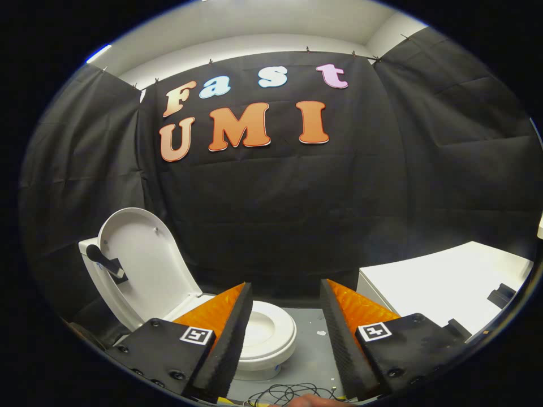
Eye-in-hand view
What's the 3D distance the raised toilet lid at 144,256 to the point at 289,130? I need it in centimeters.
103.1
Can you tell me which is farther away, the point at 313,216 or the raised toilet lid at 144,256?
point at 313,216
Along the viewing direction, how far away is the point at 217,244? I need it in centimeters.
119.2
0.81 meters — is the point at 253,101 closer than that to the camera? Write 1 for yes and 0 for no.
0
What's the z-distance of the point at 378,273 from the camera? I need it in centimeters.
44.2
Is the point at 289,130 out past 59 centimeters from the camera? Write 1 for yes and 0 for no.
1
